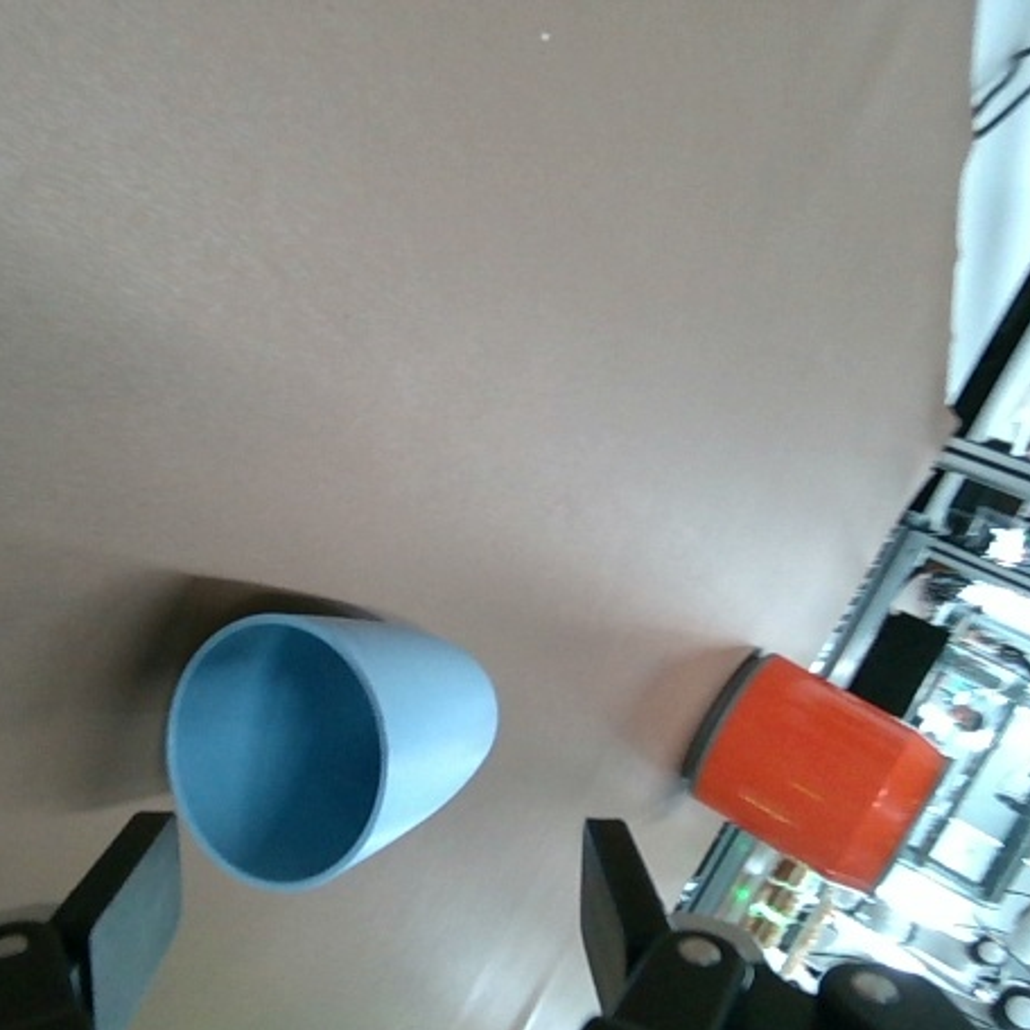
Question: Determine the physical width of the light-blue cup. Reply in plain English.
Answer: For the light-blue cup, the width is 7 cm.

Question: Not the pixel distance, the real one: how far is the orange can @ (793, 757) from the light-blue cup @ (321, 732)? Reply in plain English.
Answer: The direct distance between the orange can @ (793, 757) and the light-blue cup @ (321, 732) works out to 69 cm.

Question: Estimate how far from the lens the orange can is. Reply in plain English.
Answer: The distance from the camera to the orange can is 85 cm.

